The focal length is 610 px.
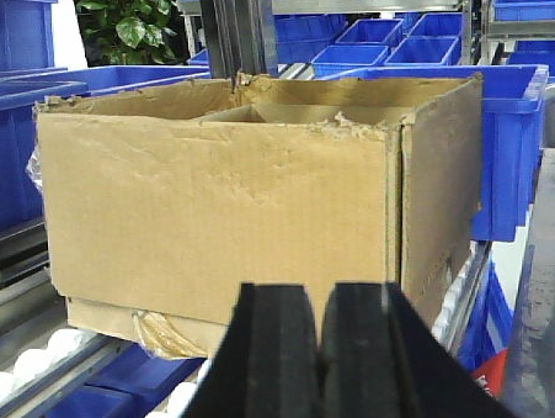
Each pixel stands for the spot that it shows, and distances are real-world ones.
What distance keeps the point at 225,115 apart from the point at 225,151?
0.758 feet

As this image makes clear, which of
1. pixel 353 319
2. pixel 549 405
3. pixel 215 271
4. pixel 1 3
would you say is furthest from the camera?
pixel 1 3

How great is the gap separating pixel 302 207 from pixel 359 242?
45 mm

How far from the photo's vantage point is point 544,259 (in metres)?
0.566

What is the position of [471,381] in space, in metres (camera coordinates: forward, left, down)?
(0.085, -0.027, 0.024)

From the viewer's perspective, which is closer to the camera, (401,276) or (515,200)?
(401,276)

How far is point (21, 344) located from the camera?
0.565 m

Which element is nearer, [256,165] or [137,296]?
[256,165]

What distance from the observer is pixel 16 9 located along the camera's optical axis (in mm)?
1017

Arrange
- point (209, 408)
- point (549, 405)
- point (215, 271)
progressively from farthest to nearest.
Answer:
1. point (215, 271)
2. point (549, 405)
3. point (209, 408)

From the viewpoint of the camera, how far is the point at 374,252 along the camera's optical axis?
0.400 metres

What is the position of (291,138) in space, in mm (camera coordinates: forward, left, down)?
(396, -9, -46)

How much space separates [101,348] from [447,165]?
1.109ft

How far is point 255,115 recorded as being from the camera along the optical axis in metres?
0.729

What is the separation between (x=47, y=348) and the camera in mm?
545

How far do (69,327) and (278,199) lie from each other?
0.266 m

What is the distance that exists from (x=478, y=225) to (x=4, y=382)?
499mm

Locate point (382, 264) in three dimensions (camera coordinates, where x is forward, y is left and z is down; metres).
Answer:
(0.400, -0.069, 0.037)

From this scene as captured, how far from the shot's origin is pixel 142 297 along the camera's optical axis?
49.5cm

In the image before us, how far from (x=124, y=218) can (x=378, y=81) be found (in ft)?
1.132

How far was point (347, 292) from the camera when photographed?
113 millimetres

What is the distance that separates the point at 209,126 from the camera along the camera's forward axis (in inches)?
16.62

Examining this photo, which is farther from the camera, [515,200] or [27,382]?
[515,200]
